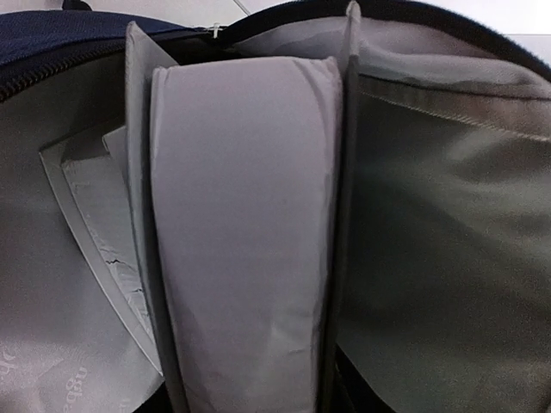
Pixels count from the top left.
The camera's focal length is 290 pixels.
The straight-line distance between the gripper tips and the book seen at (244, 232) is 5.5 centimeters.
